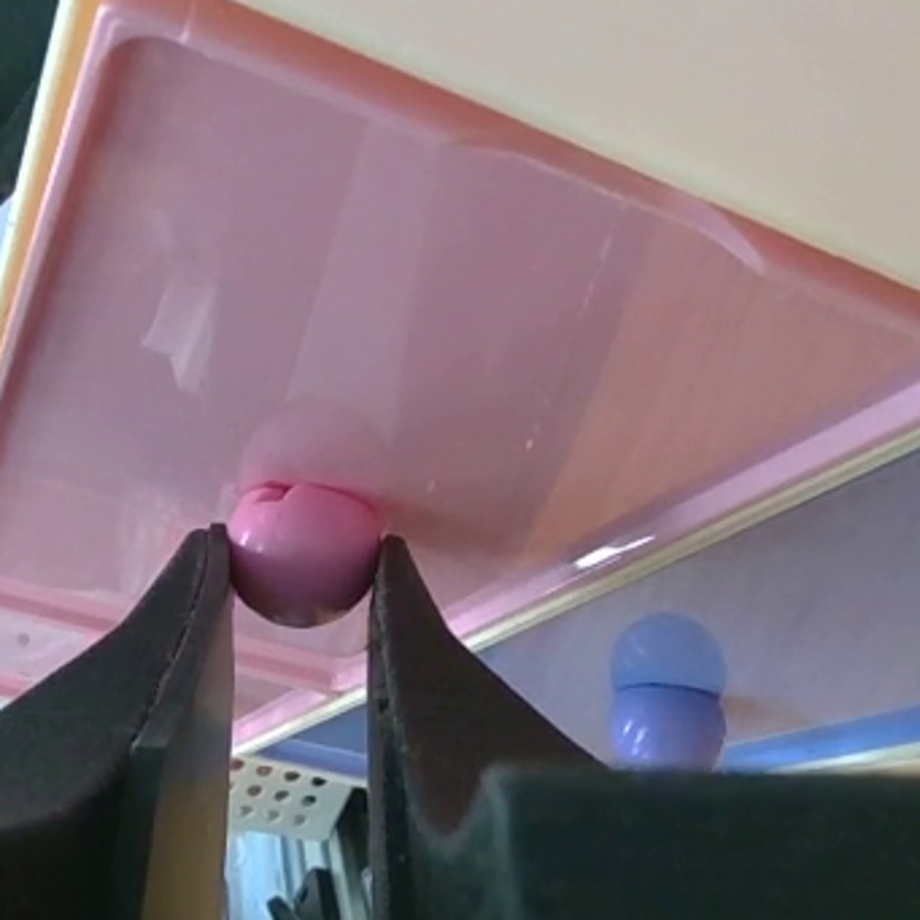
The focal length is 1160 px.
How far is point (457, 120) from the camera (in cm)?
8.6
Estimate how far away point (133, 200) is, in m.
0.098
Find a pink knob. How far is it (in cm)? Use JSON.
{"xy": [306, 530], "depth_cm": 13.8}
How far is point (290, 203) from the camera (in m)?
0.096
